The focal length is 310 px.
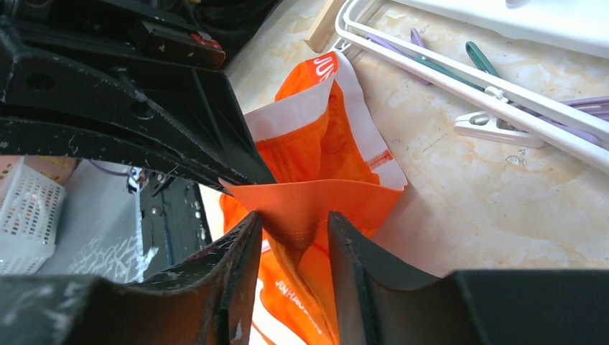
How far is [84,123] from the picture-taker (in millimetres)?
125

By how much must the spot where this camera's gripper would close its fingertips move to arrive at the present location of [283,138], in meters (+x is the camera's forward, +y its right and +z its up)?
(0.093, -0.013, 0.049)

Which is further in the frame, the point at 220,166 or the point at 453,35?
the point at 453,35

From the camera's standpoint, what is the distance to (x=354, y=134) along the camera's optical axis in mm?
274

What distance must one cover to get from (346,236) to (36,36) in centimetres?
12.4

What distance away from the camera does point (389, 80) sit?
0.947 ft

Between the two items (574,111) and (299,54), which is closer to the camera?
(574,111)

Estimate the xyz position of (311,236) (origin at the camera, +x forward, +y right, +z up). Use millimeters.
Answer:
(156, 3, -31)

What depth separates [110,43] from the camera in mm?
128

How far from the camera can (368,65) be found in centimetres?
31.3

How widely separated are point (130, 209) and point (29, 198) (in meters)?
0.346

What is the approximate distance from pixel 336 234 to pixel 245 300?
0.129 ft

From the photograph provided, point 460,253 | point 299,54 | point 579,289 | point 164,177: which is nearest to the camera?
point 579,289

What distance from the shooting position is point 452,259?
7.83 inches

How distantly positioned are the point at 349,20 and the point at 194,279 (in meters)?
0.315

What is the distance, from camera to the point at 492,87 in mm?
186

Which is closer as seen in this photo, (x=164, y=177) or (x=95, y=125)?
(x=95, y=125)

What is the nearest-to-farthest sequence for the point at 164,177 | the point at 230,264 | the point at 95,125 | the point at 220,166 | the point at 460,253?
the point at 230,264
the point at 95,125
the point at 220,166
the point at 460,253
the point at 164,177

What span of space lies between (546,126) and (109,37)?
216 millimetres

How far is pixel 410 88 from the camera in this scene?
27.1 centimetres

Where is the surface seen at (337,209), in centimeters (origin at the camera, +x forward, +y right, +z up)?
(15.6, 1.6, -1.7)

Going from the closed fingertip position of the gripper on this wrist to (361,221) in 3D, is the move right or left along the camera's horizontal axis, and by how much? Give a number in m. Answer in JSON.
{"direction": "right", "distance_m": 0.037}

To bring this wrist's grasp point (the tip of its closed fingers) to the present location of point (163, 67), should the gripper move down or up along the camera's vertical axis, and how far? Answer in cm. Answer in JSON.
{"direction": "up", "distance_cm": 7.1}

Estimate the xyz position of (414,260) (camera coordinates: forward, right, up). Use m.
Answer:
(0.213, 0.075, -0.059)

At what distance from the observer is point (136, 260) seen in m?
0.429

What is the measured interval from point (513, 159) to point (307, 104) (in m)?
0.150

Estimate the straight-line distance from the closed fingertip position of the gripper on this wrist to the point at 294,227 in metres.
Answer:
0.005
